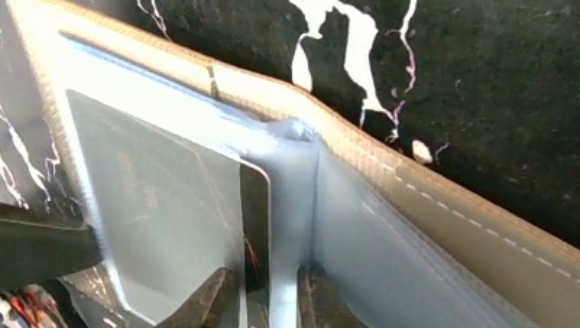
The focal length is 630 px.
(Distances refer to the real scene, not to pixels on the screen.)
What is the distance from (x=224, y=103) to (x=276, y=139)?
0.02 metres

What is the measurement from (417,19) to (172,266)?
0.335 ft

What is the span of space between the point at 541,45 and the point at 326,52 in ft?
0.13

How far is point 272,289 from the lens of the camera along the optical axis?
0.15m

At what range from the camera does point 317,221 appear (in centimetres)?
13.9

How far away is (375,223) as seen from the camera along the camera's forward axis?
4.87 inches

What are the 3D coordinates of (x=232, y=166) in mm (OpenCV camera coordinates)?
(-12, 1, 137)

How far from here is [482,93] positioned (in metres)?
0.10

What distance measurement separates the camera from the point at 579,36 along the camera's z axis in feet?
0.27

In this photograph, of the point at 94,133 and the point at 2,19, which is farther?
the point at 2,19

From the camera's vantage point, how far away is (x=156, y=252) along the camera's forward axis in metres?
0.17

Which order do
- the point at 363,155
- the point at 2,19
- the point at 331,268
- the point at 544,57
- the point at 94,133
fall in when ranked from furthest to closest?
the point at 2,19
the point at 94,133
the point at 331,268
the point at 363,155
the point at 544,57

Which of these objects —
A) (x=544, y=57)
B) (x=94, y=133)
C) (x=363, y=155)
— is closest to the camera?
(x=544, y=57)

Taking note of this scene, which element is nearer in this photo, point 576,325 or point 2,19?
point 576,325

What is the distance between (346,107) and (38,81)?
4.90 inches

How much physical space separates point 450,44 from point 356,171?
0.04 meters

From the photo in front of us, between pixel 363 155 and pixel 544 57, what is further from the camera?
pixel 363 155

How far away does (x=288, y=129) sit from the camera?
0.13 m

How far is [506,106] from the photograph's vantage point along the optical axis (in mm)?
93

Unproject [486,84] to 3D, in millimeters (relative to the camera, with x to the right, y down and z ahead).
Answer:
(29, -12, 93)

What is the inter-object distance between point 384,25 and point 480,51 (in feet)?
0.06

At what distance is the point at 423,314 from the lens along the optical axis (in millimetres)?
121

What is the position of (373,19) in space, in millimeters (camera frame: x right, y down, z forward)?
(13, -23, 101)
